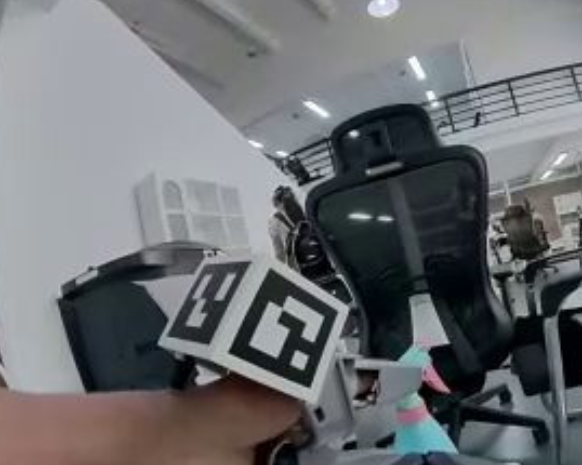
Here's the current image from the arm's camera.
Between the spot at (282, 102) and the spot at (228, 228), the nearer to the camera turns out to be the spot at (228, 228).
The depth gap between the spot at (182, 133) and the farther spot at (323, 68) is 9.3 ft.
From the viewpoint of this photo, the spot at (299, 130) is 22.9 ft away.
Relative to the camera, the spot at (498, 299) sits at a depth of 2.6 ft.
